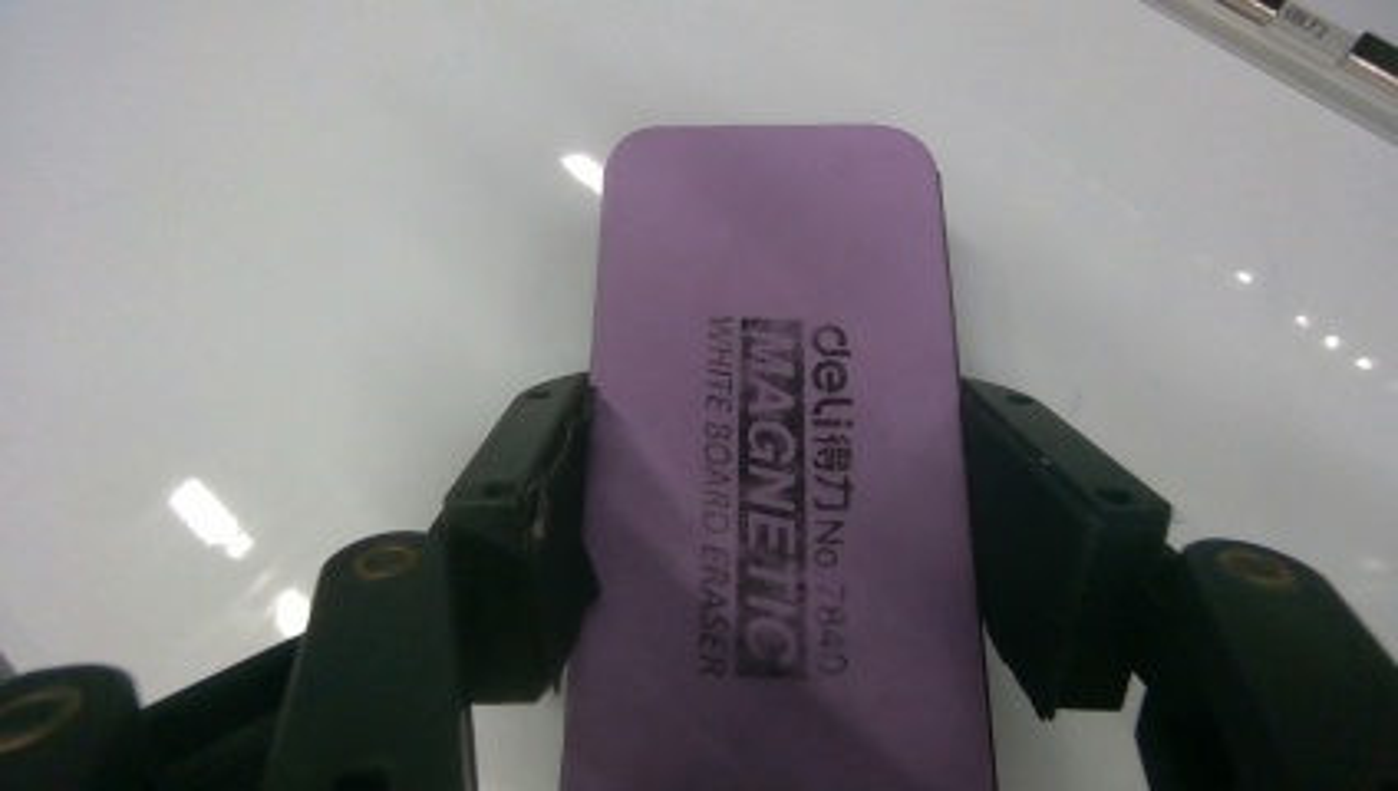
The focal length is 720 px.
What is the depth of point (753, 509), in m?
0.082
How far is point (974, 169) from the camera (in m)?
0.140
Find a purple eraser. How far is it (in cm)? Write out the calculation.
Pixel: (779, 670)
Opposite edges: (591, 458), (961, 458)
Size in the image = 961 − 591 = 370 px
Actual size ≈ 4.3 cm
Distance from the camera = focal length × actual size / size in the image = 720 × 4.3 / 370 = 8.4 cm
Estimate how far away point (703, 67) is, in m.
0.148
